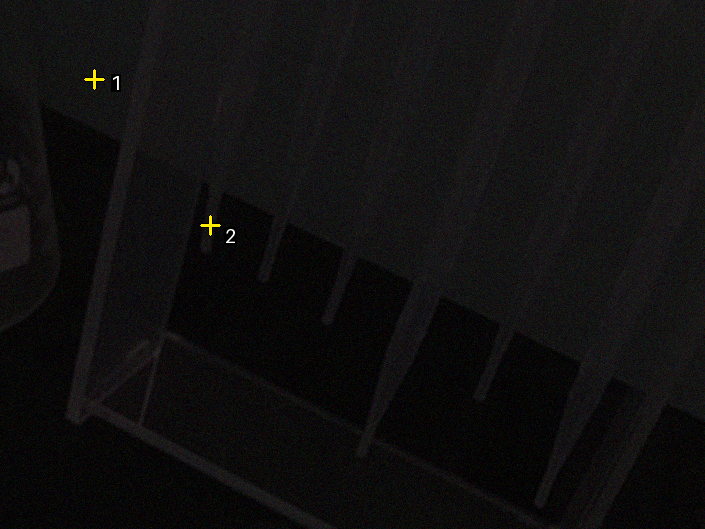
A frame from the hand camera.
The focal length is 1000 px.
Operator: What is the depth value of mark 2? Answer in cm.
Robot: 29.9
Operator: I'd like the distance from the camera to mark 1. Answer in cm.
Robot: 80.8
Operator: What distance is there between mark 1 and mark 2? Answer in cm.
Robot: 55.2
